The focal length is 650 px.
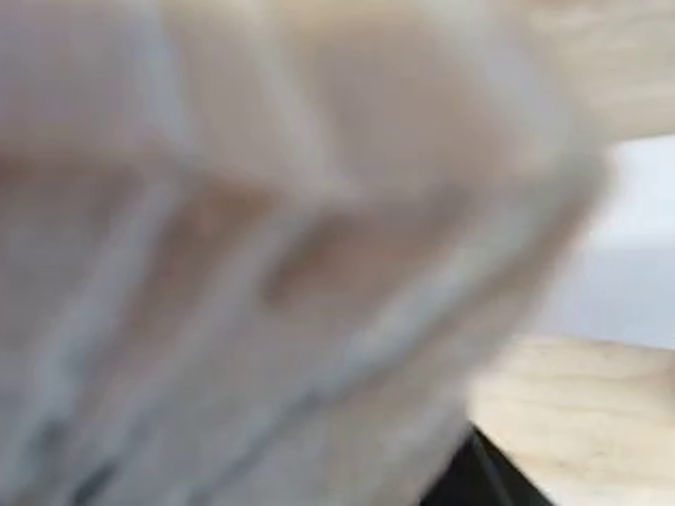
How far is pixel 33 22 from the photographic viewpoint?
0.149 ft

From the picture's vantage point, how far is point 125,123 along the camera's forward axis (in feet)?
0.14

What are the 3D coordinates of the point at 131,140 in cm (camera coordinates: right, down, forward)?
(-1.4, -0.8, 4.3)

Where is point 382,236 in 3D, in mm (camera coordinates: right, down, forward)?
(3, -1, 49)

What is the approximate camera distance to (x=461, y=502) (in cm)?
6.5

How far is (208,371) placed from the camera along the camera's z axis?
5.3cm

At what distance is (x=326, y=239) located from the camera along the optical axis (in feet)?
0.16

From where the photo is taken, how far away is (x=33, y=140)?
0.139ft

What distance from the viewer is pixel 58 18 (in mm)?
46

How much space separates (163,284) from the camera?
0.158 ft

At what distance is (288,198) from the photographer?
4.6 centimetres
